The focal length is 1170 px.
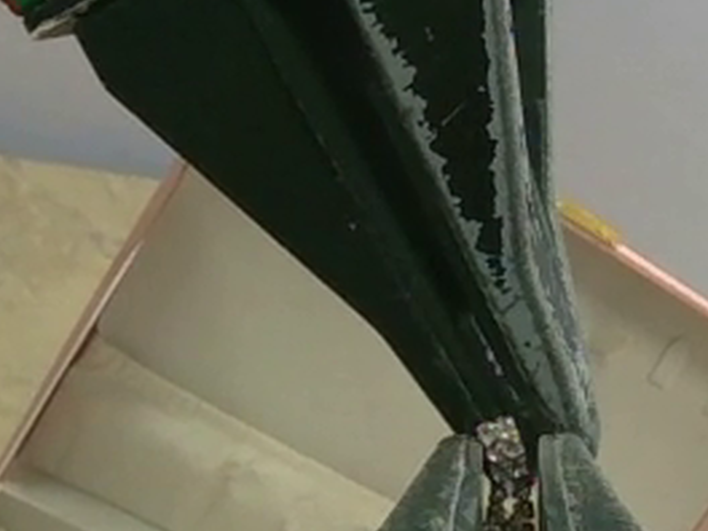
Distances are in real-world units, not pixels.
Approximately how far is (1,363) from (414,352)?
1.488ft

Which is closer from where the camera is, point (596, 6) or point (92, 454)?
point (92, 454)

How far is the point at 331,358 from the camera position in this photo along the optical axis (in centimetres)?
39.3

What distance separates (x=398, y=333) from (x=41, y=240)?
1.815 feet

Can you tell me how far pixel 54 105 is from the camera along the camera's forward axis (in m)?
0.760

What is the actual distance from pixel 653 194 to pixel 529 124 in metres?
0.606

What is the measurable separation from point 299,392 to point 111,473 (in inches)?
2.62

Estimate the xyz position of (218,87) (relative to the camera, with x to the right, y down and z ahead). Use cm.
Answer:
(-1.6, -2.2, 14.8)

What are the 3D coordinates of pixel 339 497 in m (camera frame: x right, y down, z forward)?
(-0.004, 0.080, 0.402)

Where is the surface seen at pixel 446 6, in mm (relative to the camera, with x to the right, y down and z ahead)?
(11, -30, 138)

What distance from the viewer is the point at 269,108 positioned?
147 millimetres

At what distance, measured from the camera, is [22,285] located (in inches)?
24.75

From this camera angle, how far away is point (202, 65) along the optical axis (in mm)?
148

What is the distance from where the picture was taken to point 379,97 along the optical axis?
0.143m

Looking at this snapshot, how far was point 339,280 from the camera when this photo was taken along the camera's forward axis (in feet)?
0.495

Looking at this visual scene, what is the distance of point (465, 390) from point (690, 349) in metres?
0.253

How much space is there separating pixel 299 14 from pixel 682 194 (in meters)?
0.645

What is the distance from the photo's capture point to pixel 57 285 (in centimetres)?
64.7

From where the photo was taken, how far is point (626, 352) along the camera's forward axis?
1.271ft
